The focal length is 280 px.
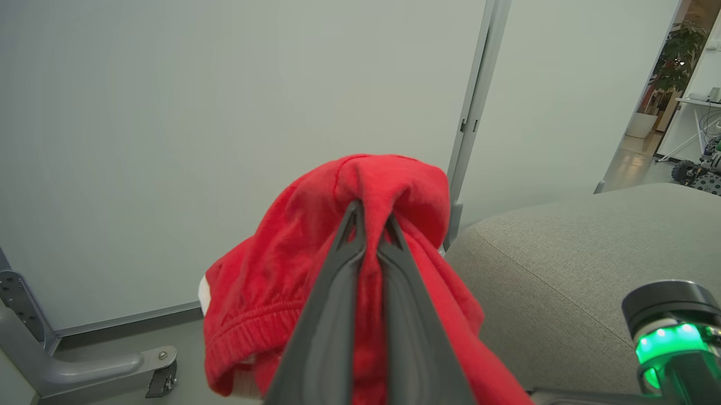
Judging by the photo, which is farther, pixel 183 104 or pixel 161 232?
pixel 161 232

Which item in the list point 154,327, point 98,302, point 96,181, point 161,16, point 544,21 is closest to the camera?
point 161,16

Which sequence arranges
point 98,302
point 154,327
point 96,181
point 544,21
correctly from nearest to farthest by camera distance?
point 96,181
point 98,302
point 154,327
point 544,21

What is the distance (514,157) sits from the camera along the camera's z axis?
2.998ft

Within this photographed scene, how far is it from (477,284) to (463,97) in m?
0.48

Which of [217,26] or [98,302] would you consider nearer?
[217,26]

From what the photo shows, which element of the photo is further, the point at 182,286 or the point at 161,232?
the point at 182,286

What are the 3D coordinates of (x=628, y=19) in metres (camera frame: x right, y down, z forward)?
(0.913, -0.598, 0.885)

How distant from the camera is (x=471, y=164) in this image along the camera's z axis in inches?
32.93

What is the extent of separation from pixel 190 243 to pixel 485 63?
81.5 cm

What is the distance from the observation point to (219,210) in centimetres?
55.1

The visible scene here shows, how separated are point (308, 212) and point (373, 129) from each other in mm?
538

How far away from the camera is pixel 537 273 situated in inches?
17.27

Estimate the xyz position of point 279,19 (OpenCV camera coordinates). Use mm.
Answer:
(-140, -294, 458)

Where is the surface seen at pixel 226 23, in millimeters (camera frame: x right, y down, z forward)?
(-215, -270, 427)

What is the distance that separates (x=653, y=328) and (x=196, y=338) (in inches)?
29.71

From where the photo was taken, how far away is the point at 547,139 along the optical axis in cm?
95.3

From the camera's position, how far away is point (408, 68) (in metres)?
0.61

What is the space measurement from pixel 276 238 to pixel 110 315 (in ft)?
2.20

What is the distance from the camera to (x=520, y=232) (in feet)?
1.70

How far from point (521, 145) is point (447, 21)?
0.50 m

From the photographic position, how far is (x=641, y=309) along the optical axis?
0.14 m

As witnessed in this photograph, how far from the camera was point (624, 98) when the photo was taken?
107.9 centimetres
